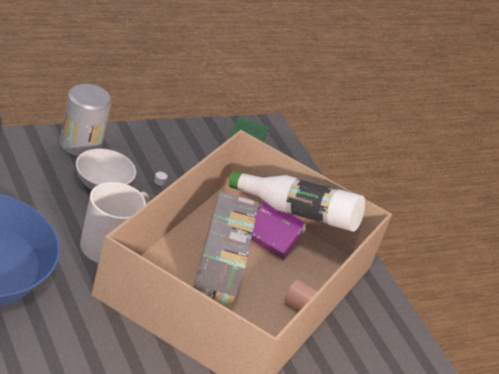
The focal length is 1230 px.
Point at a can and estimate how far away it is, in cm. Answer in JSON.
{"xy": [85, 119], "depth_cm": 209.2}
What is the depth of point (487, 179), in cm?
414.5
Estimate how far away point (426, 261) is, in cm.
371.3
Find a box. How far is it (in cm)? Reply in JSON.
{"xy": [277, 230], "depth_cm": 205.4}
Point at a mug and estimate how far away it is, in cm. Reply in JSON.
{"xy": [104, 223], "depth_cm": 189.9}
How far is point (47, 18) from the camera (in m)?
4.249
